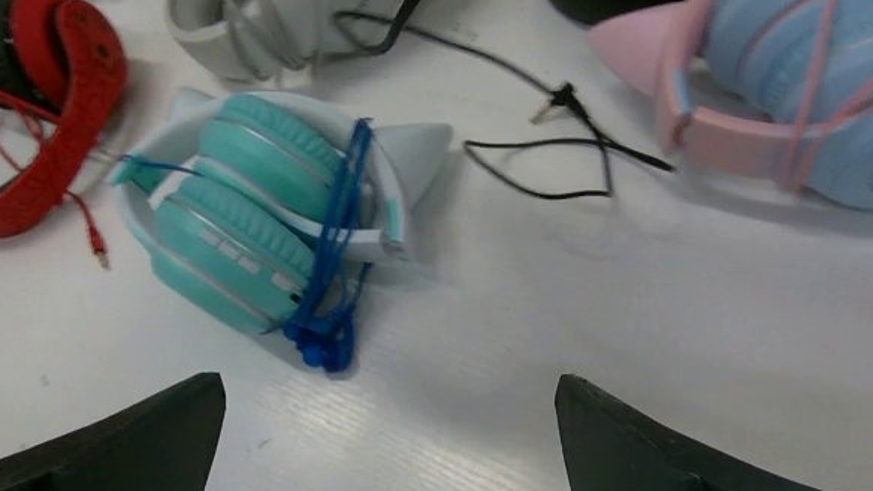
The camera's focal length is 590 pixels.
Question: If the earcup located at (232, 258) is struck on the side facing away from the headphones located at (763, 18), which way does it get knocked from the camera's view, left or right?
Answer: right

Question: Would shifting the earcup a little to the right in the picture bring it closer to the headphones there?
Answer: yes

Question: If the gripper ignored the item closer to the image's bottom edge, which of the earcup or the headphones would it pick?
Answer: the headphones

